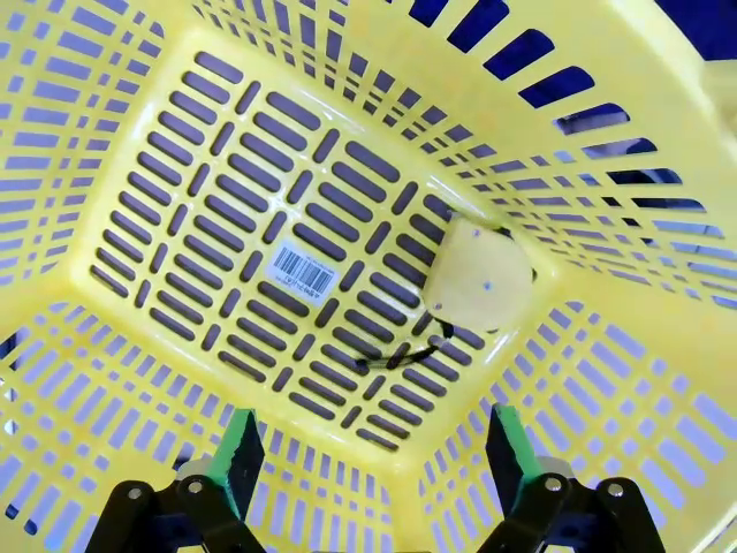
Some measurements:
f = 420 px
The point at (x=181, y=158) and the point at (x=400, y=212): distance? Report lengths in centimeters. Answer: Around 14.8 centimetres
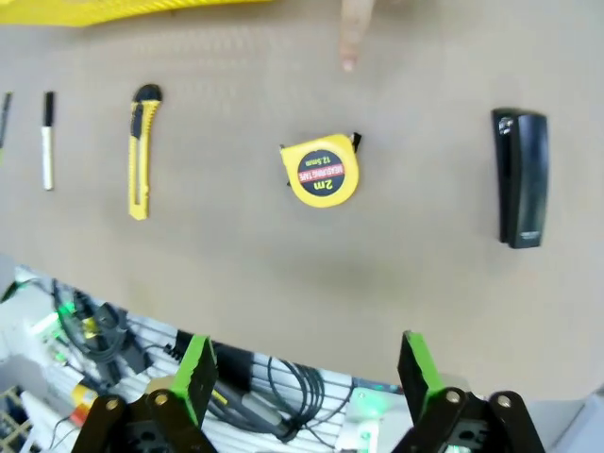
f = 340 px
The point at (x=563, y=165) and the point at (x=582, y=276): distance? Report lengths in centimeters. Answer: Around 9.5 centimetres
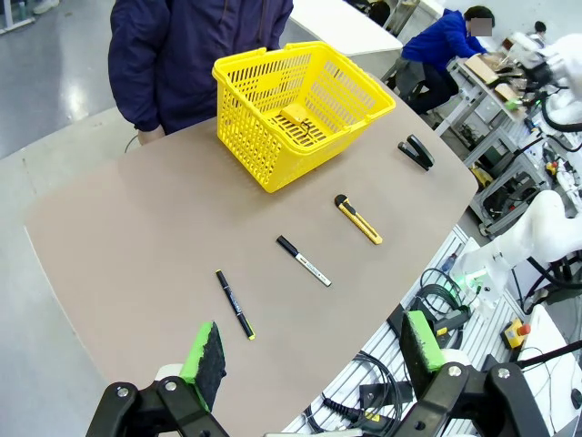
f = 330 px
The point at (x=163, y=411) and the point at (x=529, y=151): distance? Report lengths in centimeters. Answer: Around 263.8 centimetres
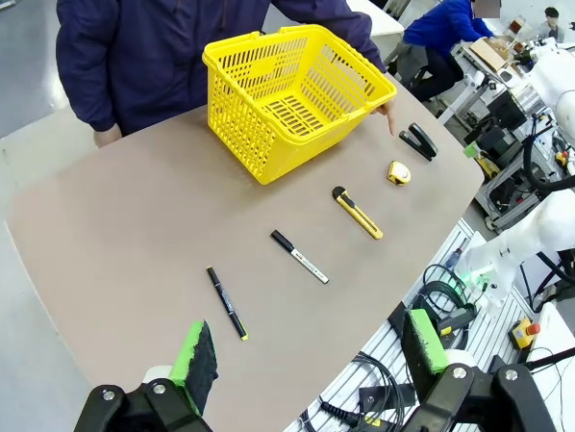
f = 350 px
The point at (x=271, y=194) and the point at (x=433, y=26): distance? Report lengths in centimeters. Answer: Around 231.6 centimetres
